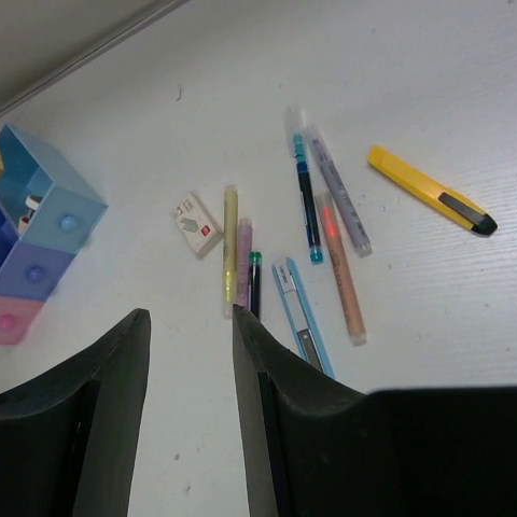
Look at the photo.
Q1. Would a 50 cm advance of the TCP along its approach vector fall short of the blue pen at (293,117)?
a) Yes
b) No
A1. b

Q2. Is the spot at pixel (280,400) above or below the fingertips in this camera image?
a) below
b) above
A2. a

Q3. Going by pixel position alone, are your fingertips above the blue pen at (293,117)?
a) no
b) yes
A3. a

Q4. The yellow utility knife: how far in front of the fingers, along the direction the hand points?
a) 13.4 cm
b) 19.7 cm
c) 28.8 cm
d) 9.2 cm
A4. a

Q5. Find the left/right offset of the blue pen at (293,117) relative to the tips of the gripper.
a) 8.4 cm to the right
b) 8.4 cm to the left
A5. a

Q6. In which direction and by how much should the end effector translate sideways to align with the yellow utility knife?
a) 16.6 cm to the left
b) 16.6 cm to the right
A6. b

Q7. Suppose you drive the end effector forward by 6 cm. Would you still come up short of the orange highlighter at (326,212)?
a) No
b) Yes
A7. b

